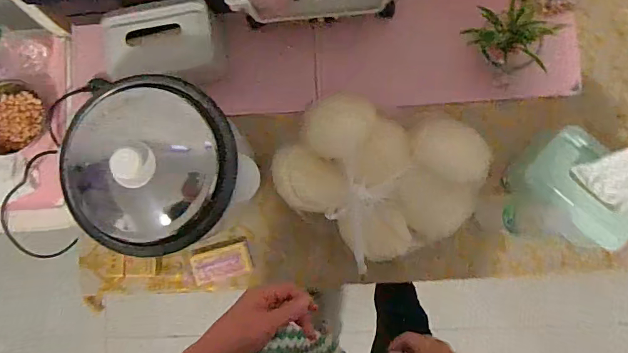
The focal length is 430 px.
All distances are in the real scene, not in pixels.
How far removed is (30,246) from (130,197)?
0.355m

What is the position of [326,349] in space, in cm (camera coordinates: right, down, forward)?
(1.5, 19.8, 49.1)

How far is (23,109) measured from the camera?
0.789m

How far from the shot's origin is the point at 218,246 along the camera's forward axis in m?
0.727

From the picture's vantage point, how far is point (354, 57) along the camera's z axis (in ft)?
2.423

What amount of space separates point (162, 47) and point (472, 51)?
497mm

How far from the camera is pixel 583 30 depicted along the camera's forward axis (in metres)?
0.711

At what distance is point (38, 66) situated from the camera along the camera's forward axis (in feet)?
2.590

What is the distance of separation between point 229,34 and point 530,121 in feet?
1.676

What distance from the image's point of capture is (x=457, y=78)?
701 millimetres

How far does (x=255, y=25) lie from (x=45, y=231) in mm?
557

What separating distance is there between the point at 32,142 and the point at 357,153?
58.9 centimetres

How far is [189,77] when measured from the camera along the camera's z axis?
2.269 ft

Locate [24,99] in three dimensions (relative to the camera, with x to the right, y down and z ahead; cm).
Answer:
(-53.3, -14.1, 79.1)

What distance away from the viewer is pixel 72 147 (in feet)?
1.808

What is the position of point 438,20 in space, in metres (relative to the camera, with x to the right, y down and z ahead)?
(0.205, -0.256, 0.708)

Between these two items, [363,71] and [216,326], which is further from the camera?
[363,71]

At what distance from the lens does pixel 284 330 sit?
43.7 cm

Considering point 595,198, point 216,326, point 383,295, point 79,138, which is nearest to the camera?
point 216,326

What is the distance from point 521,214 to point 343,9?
1.483 ft

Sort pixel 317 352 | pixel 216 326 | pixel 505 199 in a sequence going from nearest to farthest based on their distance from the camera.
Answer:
pixel 216 326 → pixel 317 352 → pixel 505 199

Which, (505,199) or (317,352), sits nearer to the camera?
(317,352)

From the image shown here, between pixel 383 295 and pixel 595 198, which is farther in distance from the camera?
pixel 383 295
